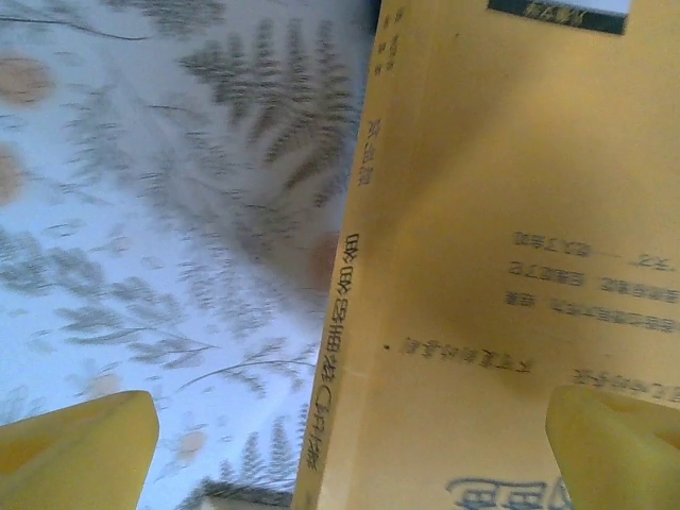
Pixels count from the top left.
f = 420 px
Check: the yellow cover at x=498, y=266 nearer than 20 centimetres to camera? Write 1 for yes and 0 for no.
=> 1
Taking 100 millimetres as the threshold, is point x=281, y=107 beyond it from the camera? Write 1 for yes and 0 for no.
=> 1
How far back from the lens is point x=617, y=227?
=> about 10.6 centimetres
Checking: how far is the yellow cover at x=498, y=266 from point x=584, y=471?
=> about 4.7 centimetres
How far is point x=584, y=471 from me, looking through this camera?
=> about 8.0 centimetres
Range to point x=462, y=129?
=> about 10.3 centimetres
